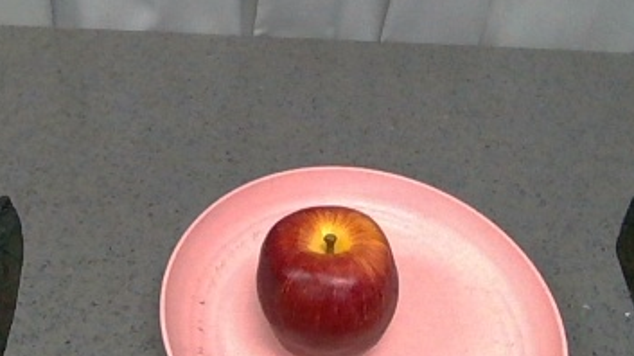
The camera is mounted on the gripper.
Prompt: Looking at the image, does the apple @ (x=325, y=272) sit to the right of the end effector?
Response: Yes.

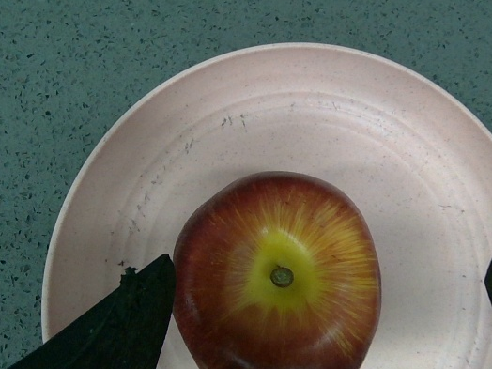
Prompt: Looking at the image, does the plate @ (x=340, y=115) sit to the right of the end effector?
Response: Yes.

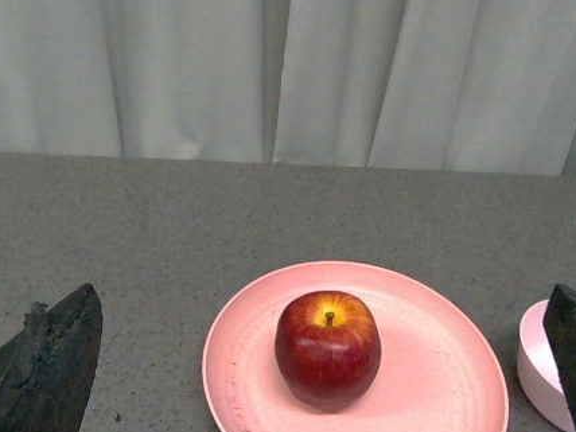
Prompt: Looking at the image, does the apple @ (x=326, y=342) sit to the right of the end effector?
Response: Yes.

